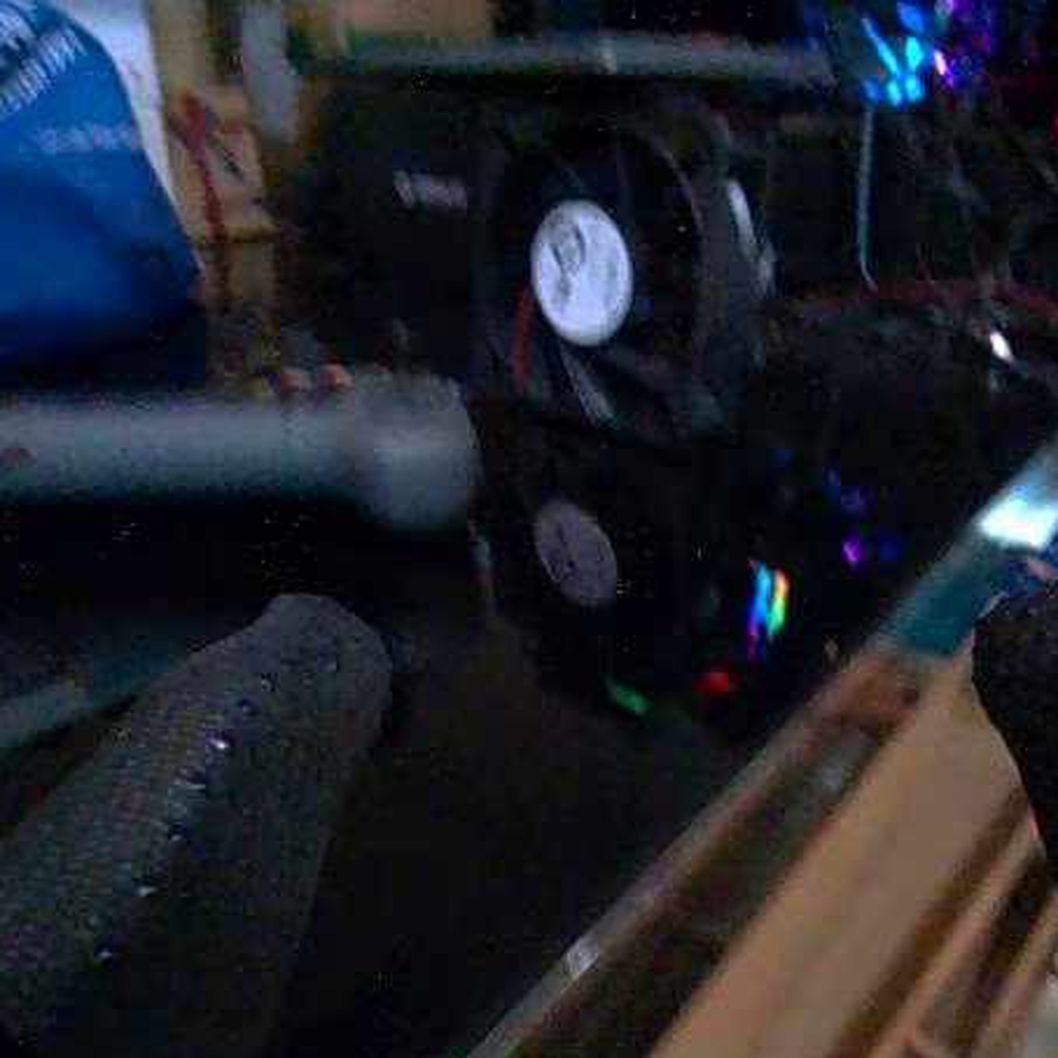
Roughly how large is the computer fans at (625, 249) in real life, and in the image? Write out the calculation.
Physical size ≈ 12.1 cm
Edge pixels: (625, 117), (625, 433)
Size in the image = 433 - 117 = 316 px
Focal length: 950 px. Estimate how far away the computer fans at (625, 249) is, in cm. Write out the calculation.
Depth = focal length * physical size / size in the image = 950 * 12.1 / 316 = 36.4 cm
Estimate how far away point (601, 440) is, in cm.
39.4
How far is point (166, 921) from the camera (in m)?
0.060
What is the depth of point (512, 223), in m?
0.402
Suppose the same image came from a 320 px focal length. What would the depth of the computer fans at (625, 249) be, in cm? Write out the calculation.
Depth = focal length * physical size / size in the image = 320 * 12.1 / 316 = 12.3 cm
